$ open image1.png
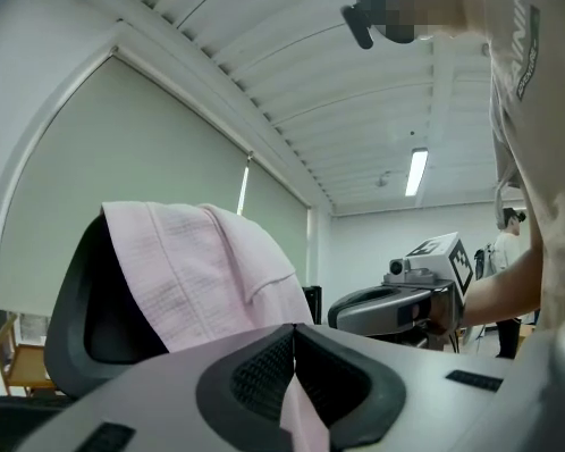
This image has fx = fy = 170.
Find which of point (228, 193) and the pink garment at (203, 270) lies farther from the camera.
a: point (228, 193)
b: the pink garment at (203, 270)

a

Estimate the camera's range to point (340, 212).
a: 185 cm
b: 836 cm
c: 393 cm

c

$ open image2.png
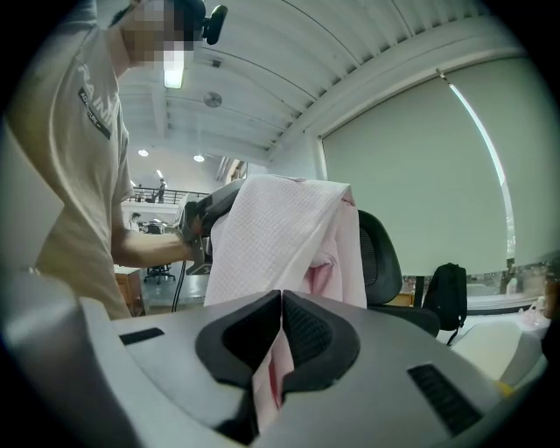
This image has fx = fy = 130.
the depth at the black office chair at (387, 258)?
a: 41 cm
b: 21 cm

b

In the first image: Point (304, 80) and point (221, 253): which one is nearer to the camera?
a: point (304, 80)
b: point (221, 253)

b

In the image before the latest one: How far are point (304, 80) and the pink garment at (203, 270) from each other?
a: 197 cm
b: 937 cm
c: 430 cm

a

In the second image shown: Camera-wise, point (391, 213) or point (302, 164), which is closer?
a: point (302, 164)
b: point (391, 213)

b

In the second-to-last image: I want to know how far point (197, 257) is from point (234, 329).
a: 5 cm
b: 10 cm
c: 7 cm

c

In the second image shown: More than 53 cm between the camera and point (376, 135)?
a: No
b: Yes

b

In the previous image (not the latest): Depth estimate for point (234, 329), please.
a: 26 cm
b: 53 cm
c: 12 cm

c

